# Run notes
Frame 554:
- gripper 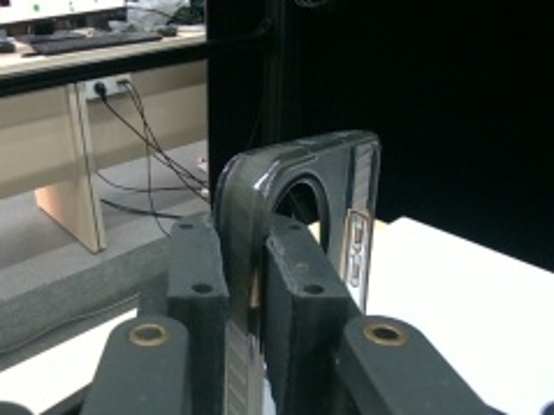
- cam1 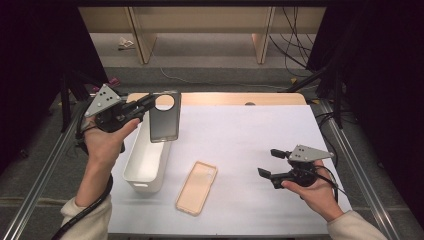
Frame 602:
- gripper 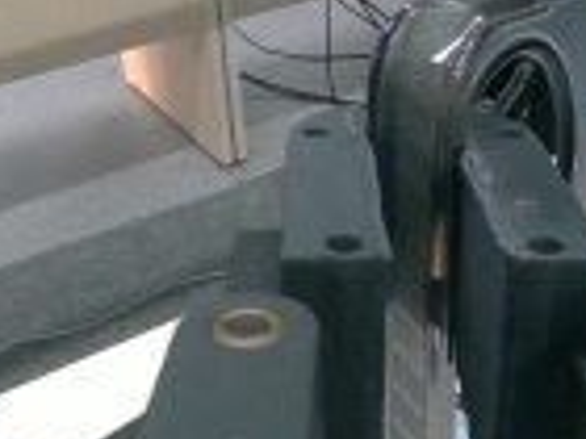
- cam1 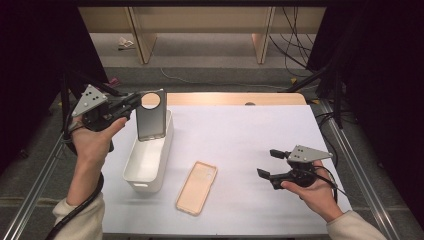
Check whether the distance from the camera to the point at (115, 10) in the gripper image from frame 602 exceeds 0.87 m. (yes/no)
Yes.
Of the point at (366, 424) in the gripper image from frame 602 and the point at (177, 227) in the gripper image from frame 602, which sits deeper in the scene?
point at (177, 227) in the gripper image from frame 602
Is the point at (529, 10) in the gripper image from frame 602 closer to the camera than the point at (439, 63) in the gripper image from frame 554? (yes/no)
Yes.
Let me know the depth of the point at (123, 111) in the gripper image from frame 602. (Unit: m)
2.26
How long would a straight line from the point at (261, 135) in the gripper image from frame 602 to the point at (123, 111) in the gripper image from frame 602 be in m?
0.40
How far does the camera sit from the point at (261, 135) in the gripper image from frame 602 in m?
2.08
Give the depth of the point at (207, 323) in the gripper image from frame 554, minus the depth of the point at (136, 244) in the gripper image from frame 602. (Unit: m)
-1.71
